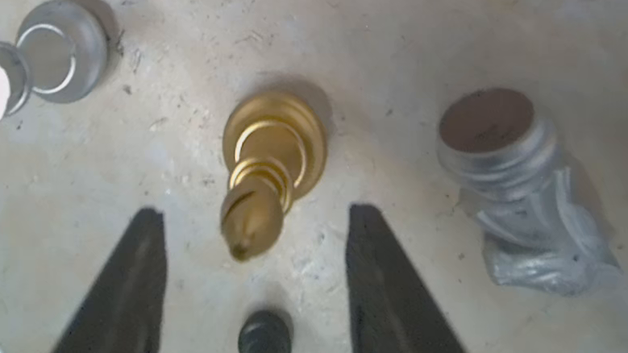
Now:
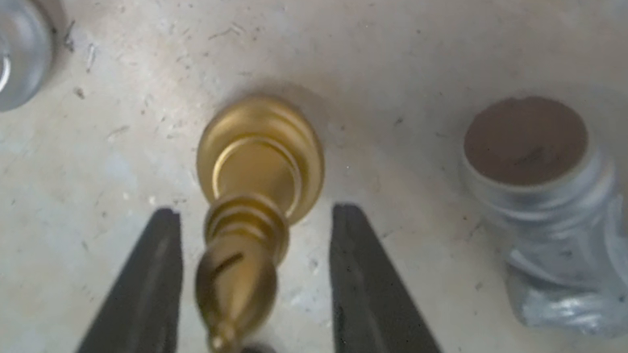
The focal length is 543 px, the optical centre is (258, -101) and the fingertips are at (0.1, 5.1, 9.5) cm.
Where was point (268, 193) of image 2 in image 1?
[280, 158]
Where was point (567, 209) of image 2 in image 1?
[516, 170]
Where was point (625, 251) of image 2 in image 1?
[576, 217]
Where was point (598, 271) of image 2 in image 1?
[553, 232]
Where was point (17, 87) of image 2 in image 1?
[79, 82]
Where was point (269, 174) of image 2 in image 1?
[281, 147]
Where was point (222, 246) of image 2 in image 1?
[241, 187]
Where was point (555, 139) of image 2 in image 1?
[509, 116]
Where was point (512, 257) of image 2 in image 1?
[481, 221]
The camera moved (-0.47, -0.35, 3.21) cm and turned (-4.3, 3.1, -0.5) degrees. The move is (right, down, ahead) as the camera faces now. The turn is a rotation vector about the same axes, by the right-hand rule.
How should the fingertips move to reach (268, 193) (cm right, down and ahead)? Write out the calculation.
Same point in image 1: (280, 158)
Lens distortion: small
Without the rotation = (280, 158) rotated by (4.3, -3.1, 0.5) degrees = (248, 110)
Disparity in y = 110 - 193 = -83 px
Pixels from centre = 110 - (-101) = 211 px
Depth = (focal length · move down - pixels from centre · move ahead) / disparity = (543 · (-0.35) - 211 · 3.21) / (-83) = (-190.05 - 677.31) / (-83) = -867.36 / (-83) = 10.5 cm
Right of the camera ≈ 0.2 cm
Down from the camera ≈ 5.2 cm
From the fingertips = (right, down, depth) - fingertips = (0.2, 5.2, 10.5) - (0.1, 5.1, 9.5) = (0.1, 0.1, 1.0) cm
Between the fingers? maybe
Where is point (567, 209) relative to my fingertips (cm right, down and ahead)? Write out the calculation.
Same point in image 1: (516, 170)
Lens distortion: small
Without the rotation = (516, 170) rotated by (4.3, -3.1, 0.5) degrees = (471, 117)
Disparity in x = 471 - 567 = -96 px
Pixels from centre = 471 - 258 = 213 px
Depth = (focal length · move right - pixels from centre · move ahead) / disparity = (543 · (-0.47) - 213 · 3.21) / (-96) = (-255.21 - 683.73) / (-96) = -938.94 / (-96) = 9.8 cm
Right of the camera ≈ 5.6 cm
Down from the camera ≈ 5.2 cm
From the fingertips = (right, down, depth) - fingertips = (5.6, 5.2, 9.8) - (0.1, 5.1, 9.5) = (5.5, 0.1, 0.3) cm
Between the fingers? no
